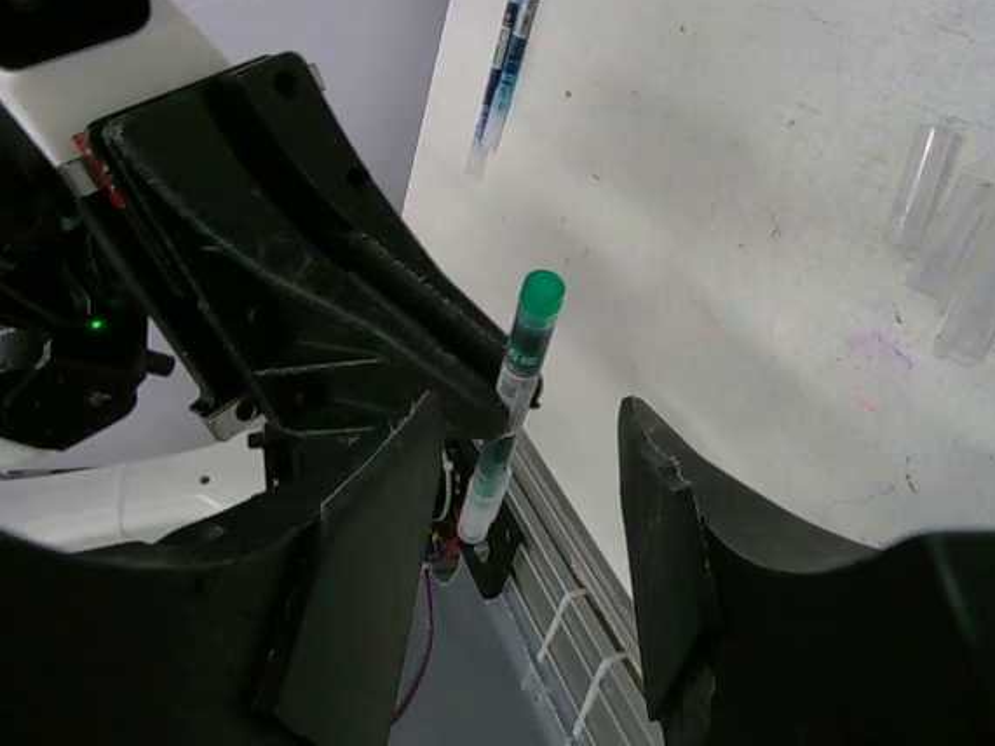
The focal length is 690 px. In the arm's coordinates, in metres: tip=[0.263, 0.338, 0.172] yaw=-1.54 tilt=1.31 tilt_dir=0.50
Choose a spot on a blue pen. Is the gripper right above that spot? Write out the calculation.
Blue pen: at (520, 35)
Where the gripper would land: (929, 426)
Gap right in the image ~ -0.260 m
Gap up in the image ~ 0.275 m
Image right, in the arm's axes = (cos(yaw), sin(yaw)) = (cos(-1.54), sin(-1.54)) = (0.031, -1.000)
Image up, in the arm's axes = (-sin(yaw), cos(yaw)) = (1.000, 0.031)
Move = gap right * image right + gap up * image up = -0.260 * (0.031, -1.000) + 0.275 * (1.000, 0.031) = (0.267, 0.269) m
Target = tip + move = (0.263, 0.338) + (0.267, 0.269) = (0.530, 0.607) m
Distance to move = sqrt(0.267**2 + 0.269**2) = 0.379 m
Lined up (within 0.02 m)? 0.379 >= 0.02, so no
